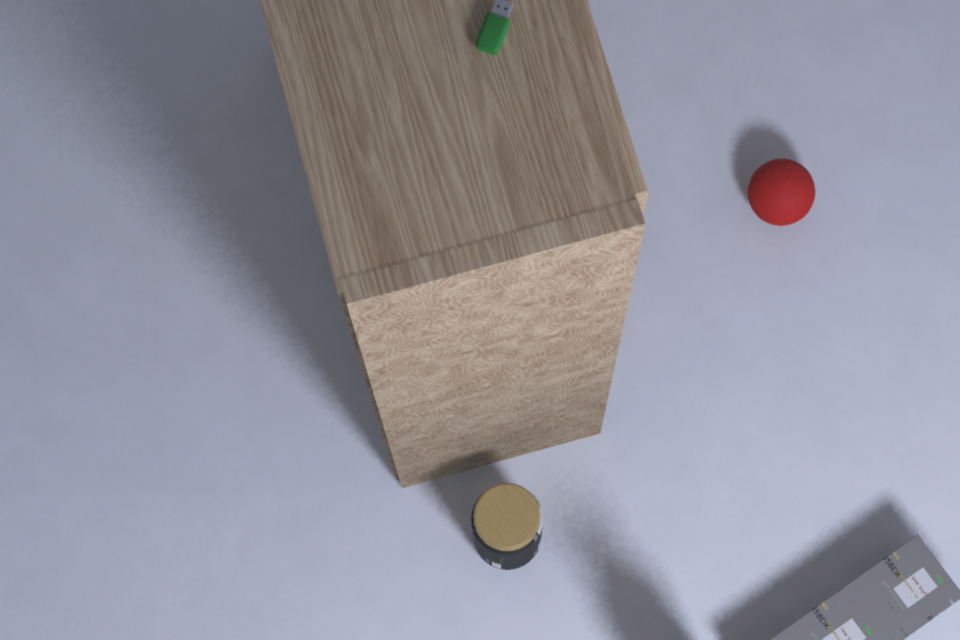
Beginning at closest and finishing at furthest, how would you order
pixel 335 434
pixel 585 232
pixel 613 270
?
pixel 585 232
pixel 613 270
pixel 335 434

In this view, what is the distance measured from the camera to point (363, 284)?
1260mm

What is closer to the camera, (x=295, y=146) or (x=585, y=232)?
(x=585, y=232)

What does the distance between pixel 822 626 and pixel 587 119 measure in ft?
2.265

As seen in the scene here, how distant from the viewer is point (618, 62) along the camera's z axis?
2008 mm

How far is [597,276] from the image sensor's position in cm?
135.9

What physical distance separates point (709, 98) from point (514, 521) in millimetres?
514

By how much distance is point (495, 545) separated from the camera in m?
1.756

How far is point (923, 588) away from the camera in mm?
1793

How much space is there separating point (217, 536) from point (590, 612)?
367 mm

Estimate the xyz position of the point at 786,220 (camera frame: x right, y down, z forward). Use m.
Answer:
(0.301, -0.098, 1.917)

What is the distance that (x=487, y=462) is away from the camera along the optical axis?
1889mm

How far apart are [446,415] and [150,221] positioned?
48.1 cm

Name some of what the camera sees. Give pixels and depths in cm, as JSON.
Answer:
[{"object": "jar", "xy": [507, 526], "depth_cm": 175.9}]

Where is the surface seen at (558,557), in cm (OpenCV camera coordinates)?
(7.5, 22.8, 187.5)

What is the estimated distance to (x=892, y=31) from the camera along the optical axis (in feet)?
6.602

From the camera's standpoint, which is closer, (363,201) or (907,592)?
(363,201)

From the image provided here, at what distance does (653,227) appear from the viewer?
6.433 ft
